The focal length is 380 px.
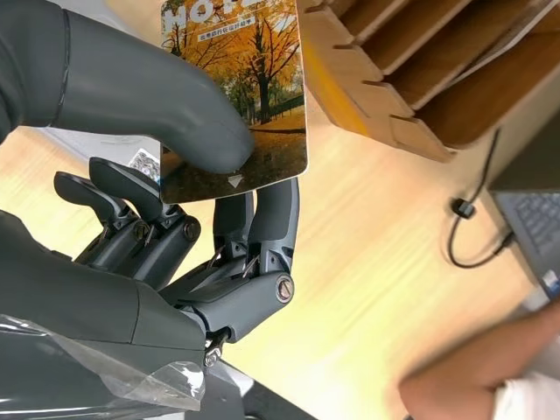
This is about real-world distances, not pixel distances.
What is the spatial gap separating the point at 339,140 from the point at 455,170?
6.20 inches

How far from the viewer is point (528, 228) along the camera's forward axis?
49.6 centimetres

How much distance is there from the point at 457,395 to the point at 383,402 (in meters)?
0.09

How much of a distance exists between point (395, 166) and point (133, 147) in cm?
25.3

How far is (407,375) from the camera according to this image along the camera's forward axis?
0.52 meters

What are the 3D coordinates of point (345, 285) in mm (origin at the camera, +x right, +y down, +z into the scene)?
(70, 83, 418)

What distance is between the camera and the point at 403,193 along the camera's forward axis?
1.342 ft

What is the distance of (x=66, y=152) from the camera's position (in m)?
0.29

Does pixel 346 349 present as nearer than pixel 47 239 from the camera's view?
No

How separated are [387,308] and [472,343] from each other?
0.17 m

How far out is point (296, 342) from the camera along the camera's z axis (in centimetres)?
41.5

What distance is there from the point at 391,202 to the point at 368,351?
19.2 cm

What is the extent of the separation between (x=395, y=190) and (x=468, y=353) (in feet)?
0.91

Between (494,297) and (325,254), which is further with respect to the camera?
(494,297)

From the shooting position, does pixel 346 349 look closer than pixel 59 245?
No

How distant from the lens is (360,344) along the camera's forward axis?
0.46 meters

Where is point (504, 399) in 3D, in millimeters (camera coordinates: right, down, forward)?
(267, 227, 469)

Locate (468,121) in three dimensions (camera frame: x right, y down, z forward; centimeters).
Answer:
(10.7, -5.1, 22.6)

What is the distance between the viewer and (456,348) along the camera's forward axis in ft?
1.77

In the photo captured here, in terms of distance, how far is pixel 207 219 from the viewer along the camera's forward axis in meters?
0.33

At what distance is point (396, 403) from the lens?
20.98 inches
